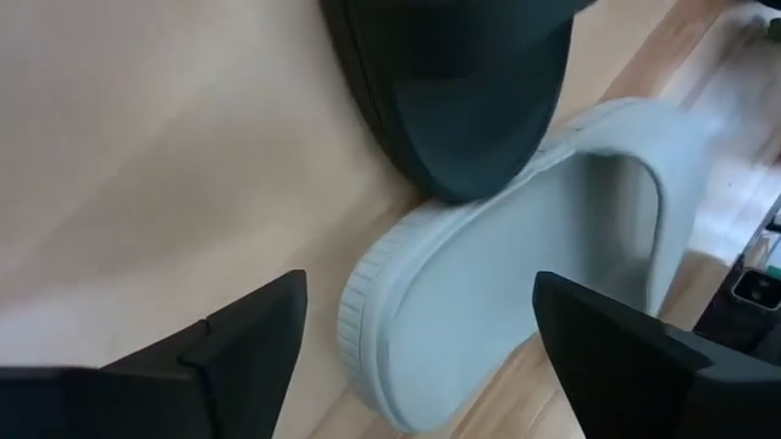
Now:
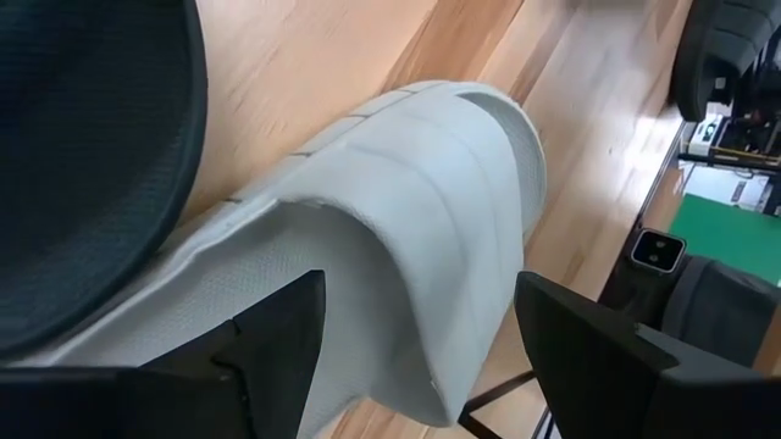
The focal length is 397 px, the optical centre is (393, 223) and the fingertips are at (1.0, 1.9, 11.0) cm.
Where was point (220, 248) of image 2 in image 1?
[545, 172]
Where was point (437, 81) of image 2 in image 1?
[638, 97]
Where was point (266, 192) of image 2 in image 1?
[561, 146]
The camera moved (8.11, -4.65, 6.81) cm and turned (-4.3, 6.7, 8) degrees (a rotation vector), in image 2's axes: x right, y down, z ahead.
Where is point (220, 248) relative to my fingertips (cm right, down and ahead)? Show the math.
In image 1: (545, 172)
Lens distortion: small
Corrected for the turn = (545, 172) rotated by (4.3, -6.7, -8) degrees = (485, 127)
Parallax in x = 485 - 220 = 265 px
Pixels from centre = 485 - 393 = 92 px
Depth = (focal length * move right - pixels from centre * move ahead) / parallax = (397 * 8.11 - 92 * 6.81) / 265 = (3219.67 - 626.52) / 265 = 2593.15 / 265 = 9.8 cm
Right of the camera = (x - centre x) * depth / focal length = (220 - 393) * 9.8 / 397 = -4.3 cm
Down from the camera = (y - centre y) * depth / focal length = (248 - 223) * 9.8 / 397 = 0.6 cm
Offset = (right, down, depth) - fingertips = (-4.3, 0.6, 9.8) - (1.0, 1.9, 11.0) = (-5.3, -1.3, -1.2) cm
Would the fingertips close on that exact spot? no
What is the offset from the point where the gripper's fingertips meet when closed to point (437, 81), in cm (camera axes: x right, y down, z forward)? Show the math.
In image 1: (638, 97)
Lens distortion: small
Corrected for the turn = (638, 97) rotated by (4.3, -6.7, -8) degrees = (563, 43)
Parallax in x = 563 - 437 = 126 px
Pixels from centre = 563 - 393 = 170 px
Depth = (focal length * move right - pixels from centre * move ahead) / parallax = (397 * 8.11 - 170 * 6.81) / 126 = (3219.67 - 1157.7) / 126 = 2061.97 / 126 = 16.4 cm
Right of the camera = (x - centre x) * depth / focal length = (437 - 393) * 16.4 / 397 = 1.8 cm
Down from the camera = (y - centre y) * depth / focal length = (81 - 223) * 16.4 / 397 = -5.9 cm
Offset = (right, down, depth) - fingertips = (1.8, -5.9, 16.4) - (1.0, 1.9, 11.0) = (0.8, -7.8, 5.4) cm
Would the fingertips close on that exact spot? no
